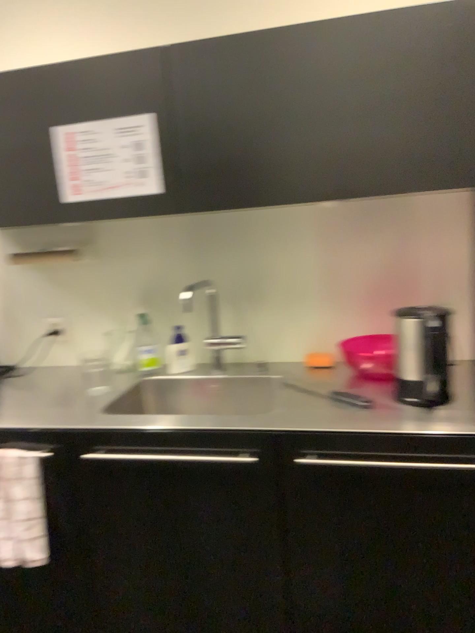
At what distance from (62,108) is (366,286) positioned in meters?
1.10

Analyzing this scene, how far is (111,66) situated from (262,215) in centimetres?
66

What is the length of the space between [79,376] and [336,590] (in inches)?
48.6

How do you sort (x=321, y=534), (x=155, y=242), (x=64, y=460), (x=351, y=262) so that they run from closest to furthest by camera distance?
(x=321, y=534) → (x=64, y=460) → (x=351, y=262) → (x=155, y=242)

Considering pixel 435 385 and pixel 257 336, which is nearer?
pixel 435 385

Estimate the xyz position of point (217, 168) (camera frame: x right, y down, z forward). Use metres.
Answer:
(-0.05, -0.39, 1.46)

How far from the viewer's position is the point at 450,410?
4.29ft

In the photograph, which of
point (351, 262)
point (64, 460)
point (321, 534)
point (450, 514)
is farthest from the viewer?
point (351, 262)

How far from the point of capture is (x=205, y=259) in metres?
1.88

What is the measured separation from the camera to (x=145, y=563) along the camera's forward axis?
4.73 feet

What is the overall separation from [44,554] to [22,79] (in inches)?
52.8

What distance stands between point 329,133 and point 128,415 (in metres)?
0.93

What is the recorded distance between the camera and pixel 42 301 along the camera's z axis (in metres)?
2.05

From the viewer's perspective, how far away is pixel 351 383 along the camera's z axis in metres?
1.68

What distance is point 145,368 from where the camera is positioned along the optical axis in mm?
1961

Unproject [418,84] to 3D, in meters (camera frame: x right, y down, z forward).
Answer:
(0.45, -0.56, 1.31)

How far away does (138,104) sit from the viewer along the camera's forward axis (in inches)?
58.6

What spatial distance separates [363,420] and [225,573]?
1.83ft

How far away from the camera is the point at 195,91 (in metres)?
1.44

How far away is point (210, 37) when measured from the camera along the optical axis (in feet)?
5.35

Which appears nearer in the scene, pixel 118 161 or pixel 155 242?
pixel 118 161

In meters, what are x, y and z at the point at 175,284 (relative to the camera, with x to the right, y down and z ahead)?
(-0.22, -0.09, 1.91)

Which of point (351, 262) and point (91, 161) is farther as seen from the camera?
point (351, 262)
